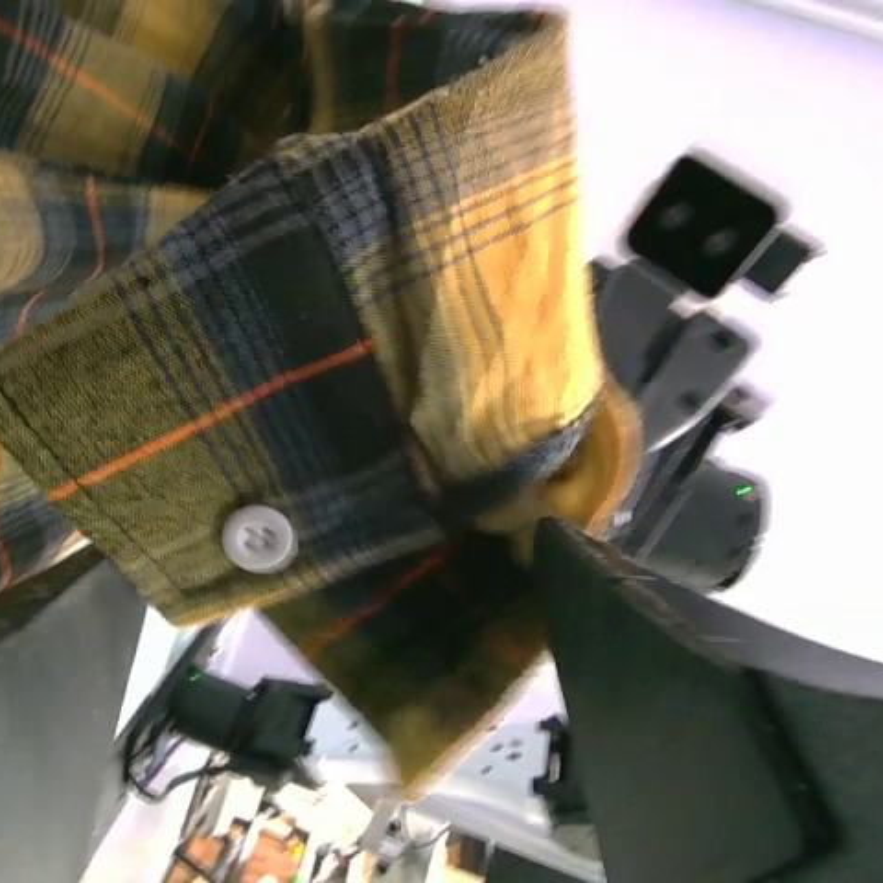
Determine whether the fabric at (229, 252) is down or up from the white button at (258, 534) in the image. Up
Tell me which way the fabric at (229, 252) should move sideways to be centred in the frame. Right
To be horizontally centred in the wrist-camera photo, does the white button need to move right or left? Right
